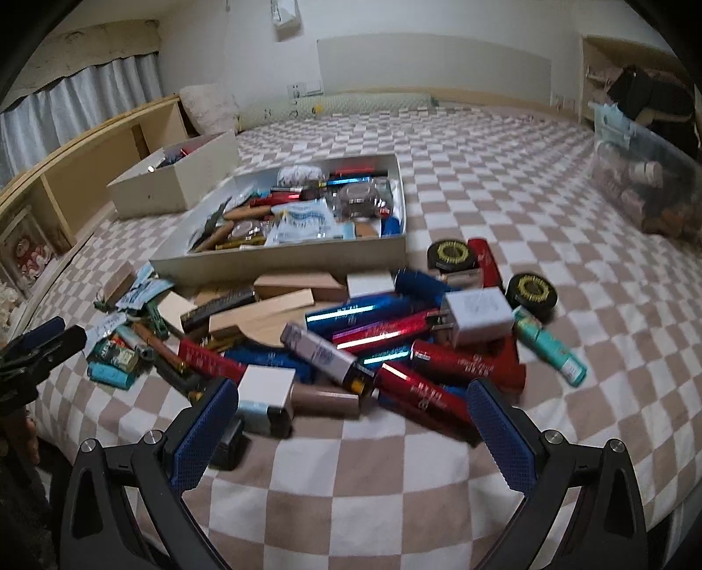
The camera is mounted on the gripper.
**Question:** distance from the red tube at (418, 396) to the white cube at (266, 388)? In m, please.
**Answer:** 0.099

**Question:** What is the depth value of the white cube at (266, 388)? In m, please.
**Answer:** 0.168

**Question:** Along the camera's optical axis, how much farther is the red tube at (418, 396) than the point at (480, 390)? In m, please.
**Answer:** 0.061

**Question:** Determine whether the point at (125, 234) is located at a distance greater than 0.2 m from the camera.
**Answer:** Yep.

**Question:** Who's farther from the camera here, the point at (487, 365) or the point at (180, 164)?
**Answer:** point at (180, 164)

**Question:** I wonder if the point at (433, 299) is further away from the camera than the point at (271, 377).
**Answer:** Yep.

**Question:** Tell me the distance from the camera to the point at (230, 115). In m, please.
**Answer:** 0.907

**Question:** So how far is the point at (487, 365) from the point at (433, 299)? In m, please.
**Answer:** 0.070

